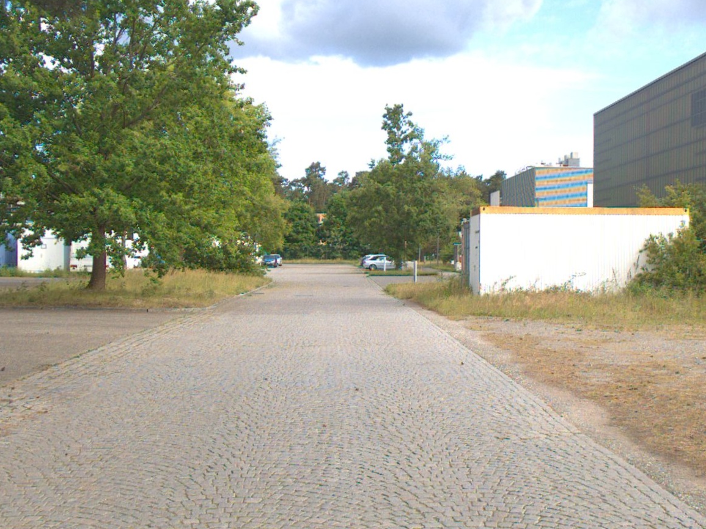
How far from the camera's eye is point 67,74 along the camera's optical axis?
2687 cm

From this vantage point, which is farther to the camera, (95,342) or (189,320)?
(189,320)

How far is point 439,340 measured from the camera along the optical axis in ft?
57.7

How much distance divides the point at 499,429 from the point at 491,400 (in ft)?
5.12

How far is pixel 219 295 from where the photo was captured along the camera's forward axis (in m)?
33.0

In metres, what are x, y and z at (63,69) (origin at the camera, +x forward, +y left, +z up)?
(30.71, 8.98, 5.79)

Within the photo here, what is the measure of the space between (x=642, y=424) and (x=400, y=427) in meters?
2.24

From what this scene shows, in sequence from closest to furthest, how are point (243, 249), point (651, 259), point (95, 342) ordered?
point (95, 342) < point (651, 259) < point (243, 249)

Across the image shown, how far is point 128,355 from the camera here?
15.6 m

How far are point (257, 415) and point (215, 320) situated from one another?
14938 millimetres

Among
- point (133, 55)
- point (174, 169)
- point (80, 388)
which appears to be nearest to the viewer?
point (80, 388)

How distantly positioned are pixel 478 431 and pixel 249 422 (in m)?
2.10

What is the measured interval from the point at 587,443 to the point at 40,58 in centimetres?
2247

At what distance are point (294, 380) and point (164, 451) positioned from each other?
433cm

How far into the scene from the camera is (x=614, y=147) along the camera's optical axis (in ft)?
198

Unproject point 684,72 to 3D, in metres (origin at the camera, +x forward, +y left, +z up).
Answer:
(48.35, -16.33, 8.98)

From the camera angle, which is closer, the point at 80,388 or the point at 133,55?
the point at 80,388

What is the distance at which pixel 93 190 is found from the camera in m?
26.3

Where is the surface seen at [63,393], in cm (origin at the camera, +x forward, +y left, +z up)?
(1131, 330, -140)

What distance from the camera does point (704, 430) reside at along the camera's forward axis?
28.6 feet

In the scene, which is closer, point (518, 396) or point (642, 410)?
point (642, 410)

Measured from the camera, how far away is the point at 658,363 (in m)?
13.8

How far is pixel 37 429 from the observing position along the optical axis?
8.89 metres
